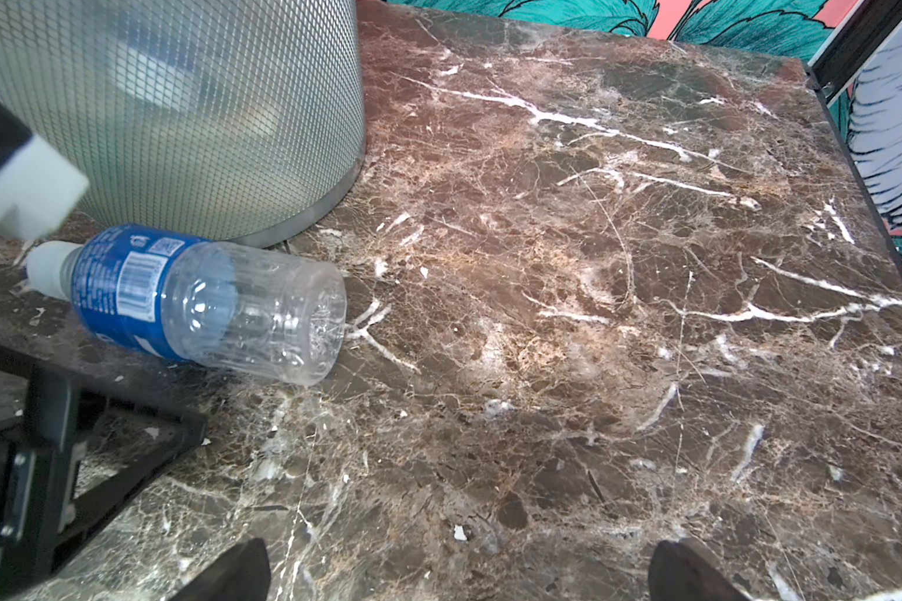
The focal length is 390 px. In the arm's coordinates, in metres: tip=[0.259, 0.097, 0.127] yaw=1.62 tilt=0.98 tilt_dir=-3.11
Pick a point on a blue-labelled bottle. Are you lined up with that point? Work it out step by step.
Blue-labelled bottle: pixel (174, 295)
Going straight down, the gripper lands at: (445, 570)
Error right in the image ~ -0.133 m
Error up in the image ~ 0.111 m
Image right, in the arm's axes = (cos(yaw), sin(yaw)) = (cos(1.62), sin(1.62)) = (-0.049, 0.999)
Image up, in the arm's axes = (-sin(yaw), cos(yaw)) = (-0.999, -0.049)
Move = error right * image right + error up * image up = -0.133 * (-0.049, 0.999) + 0.111 * (-0.999, -0.049) = (-0.104, -0.138) m
Target = tip + move = (0.259, 0.097) + (-0.104, -0.138) = (0.155, -0.041) m
Distance to move = sqrt((-0.104)**2 + (-0.138)**2) = 0.173 m
Lined up (within 0.02 m)? 0.173 >= 0.02, so no
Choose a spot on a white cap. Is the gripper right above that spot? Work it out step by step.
White cap: pixel (49, 254)
Going straight down, the gripper lands at: (445, 570)
Error right in the image ~ -0.196 m
Error up in the image ~ 0.129 m
Image right, in the arm's axes = (cos(yaw), sin(yaw)) = (cos(1.62), sin(1.62)) = (-0.049, 0.999)
Image up, in the arm's axes = (-sin(yaw), cos(yaw)) = (-0.999, -0.049)
Move = error right * image right + error up * image up = -0.196 * (-0.049, 0.999) + 0.129 * (-0.999, -0.049) = (-0.119, -0.202) m
Target = tip + move = (0.259, 0.097) + (-0.119, -0.202) = (0.140, -0.105) m
Distance to move = sqrt((-0.119)**2 + (-0.202)**2) = 0.234 m
Lined up (within 0.02 m)? 0.234 >= 0.02, so no
